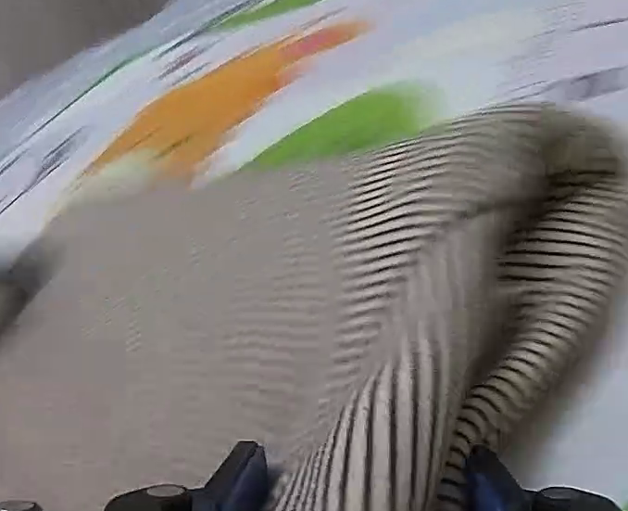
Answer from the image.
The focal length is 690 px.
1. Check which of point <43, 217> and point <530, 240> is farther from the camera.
Point <43, 217> is the more distant one.
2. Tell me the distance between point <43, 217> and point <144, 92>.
Looks like 26.3 centimeters.
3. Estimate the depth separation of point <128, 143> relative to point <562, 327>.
Close to 41.6 centimeters.
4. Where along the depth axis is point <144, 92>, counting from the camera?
Somewhere near 73.6 centimeters.
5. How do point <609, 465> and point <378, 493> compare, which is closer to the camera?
Point <378, 493> is closest.
